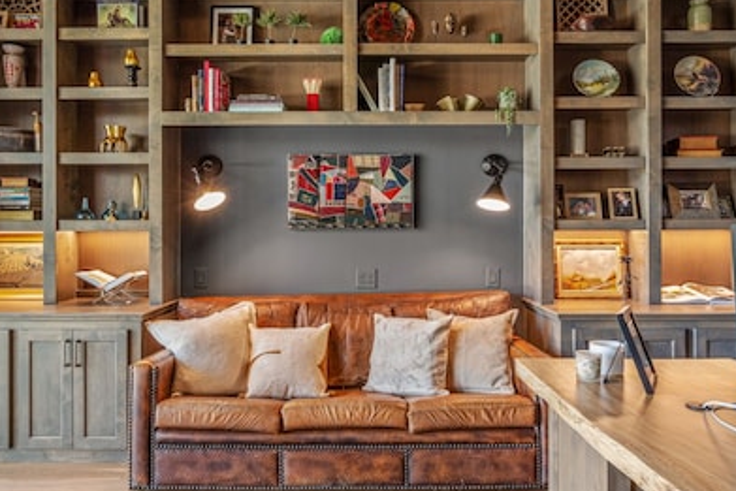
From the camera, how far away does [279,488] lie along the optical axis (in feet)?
10.5

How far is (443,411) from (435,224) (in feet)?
4.59

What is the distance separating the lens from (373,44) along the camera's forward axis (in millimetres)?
3878

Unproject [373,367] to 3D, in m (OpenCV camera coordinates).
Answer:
(0.03, 0.68, 3.63)

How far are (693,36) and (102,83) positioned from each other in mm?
3681

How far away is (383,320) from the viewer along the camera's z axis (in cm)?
368

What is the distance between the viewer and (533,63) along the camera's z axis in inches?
156

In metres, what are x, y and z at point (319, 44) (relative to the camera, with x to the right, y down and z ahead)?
(-0.30, -1.21, 3.93)

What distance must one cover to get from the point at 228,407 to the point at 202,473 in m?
0.34

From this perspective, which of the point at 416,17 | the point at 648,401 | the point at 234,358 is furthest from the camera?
the point at 416,17

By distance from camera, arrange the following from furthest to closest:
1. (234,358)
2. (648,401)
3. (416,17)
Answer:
(416,17)
(234,358)
(648,401)

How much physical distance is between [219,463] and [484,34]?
3.01 m

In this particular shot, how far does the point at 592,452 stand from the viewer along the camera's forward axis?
1950 millimetres

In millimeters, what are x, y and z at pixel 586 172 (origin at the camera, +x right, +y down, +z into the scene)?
(1404, -473, 4228)

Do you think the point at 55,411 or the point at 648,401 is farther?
the point at 55,411

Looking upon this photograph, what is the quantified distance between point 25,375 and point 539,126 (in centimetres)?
326

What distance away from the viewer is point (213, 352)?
136 inches

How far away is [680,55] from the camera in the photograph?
417cm

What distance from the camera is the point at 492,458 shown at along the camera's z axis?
323cm

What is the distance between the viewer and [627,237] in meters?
4.21

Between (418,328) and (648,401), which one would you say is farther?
(418,328)

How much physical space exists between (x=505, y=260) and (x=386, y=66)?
1444 millimetres

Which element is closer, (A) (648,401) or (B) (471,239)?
(A) (648,401)
